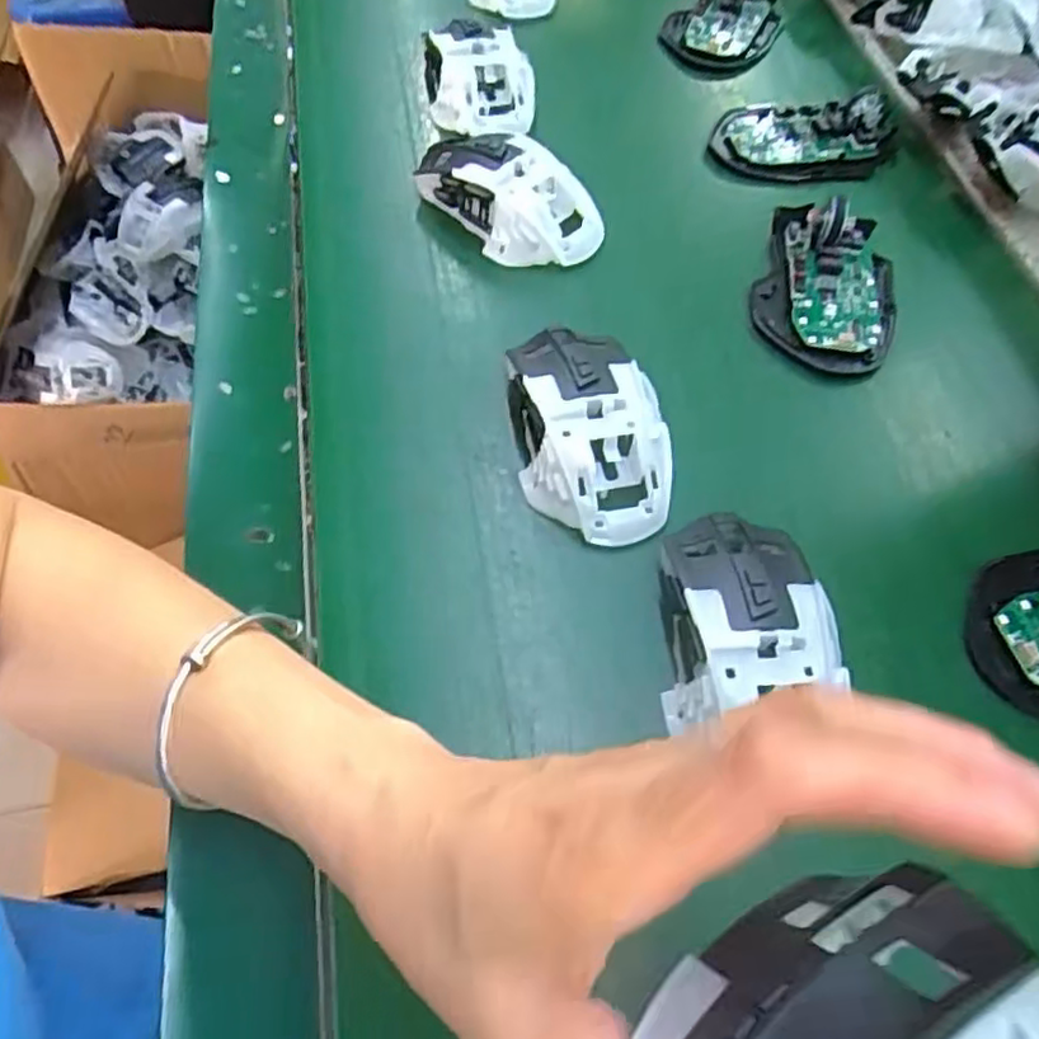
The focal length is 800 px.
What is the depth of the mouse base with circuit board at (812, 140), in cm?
49.2
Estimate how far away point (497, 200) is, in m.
0.424
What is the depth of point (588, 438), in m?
0.341
